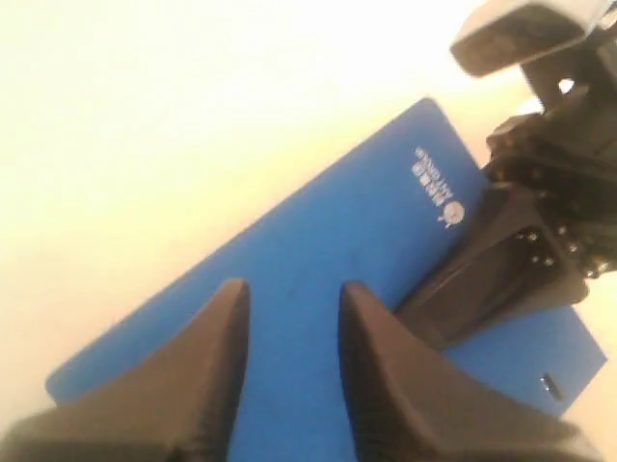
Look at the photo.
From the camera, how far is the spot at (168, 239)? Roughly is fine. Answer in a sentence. From where the picture was taken, the spot at (168, 239) is about 26 cm away.
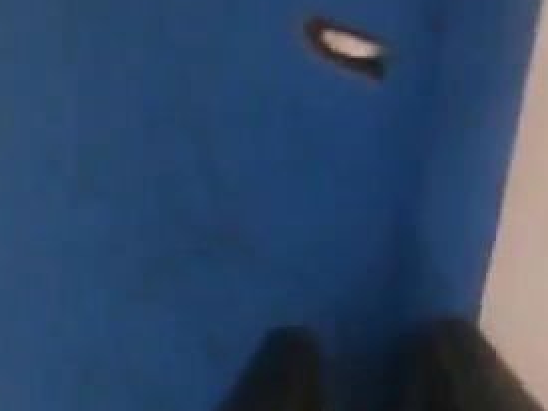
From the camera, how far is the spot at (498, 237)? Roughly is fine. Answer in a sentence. From where the picture was taken, the spot at (498, 237) is about 20 cm away.
